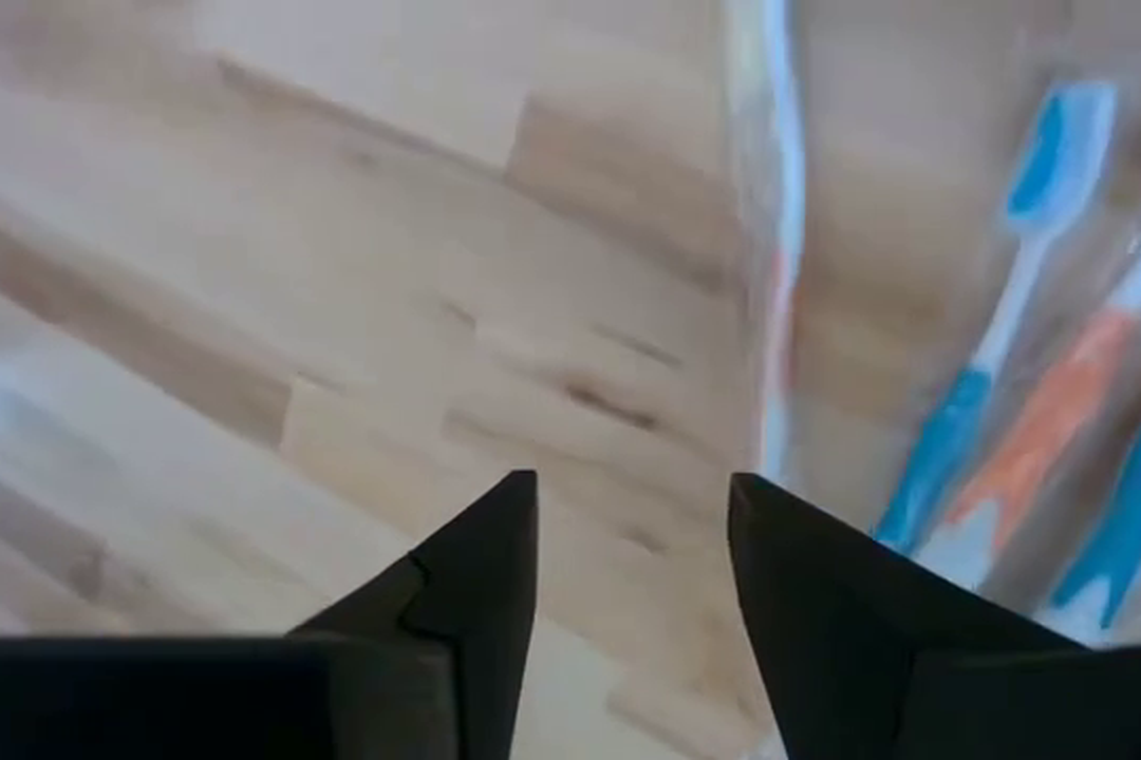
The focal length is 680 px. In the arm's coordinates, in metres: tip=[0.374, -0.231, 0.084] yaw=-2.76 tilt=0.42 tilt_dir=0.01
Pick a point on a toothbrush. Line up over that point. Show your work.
Toothbrush: pixel (998, 497)
Where the gripper would land: (730, 386)
Error right in the picture ≈ 0.067 m
Error up in the picture ≈ -0.021 m
Picture right, in the arm's axes = (cos(yaw), sin(yaw)) = (cos(-2.76), sin(-2.76)) = (-0.928, -0.372)
Picture up, in the arm's axes = (-sin(yaw), cos(yaw)) = (0.372, -0.928)
Move = error right * picture right + error up * picture up = 0.067 * (-0.928, -0.372) + (-0.021) * (0.372, -0.928) = (-0.070, -0.005) m
New position = tip + move = (0.374, -0.231) + (-0.070, -0.005) = (0.304, -0.236) m
Distance to move = sqrt((-0.070)^2 + (-0.005)^2) = 0.070 m
Lined up already (within 0.02 m)? 0.070 >= 0.02, so no
